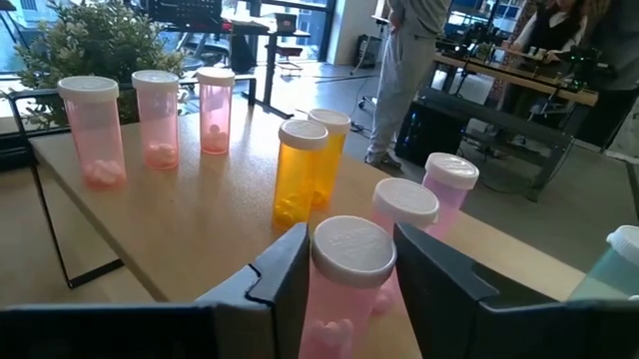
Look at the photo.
The tool-frame vertical offset from the gripper line to the upright pink bottle @ <348, 289> comes out to 0.3 in down.
With respect to the gripper tips, the lateral displacement of the cap @ <351, 248> is 0.1 in left.
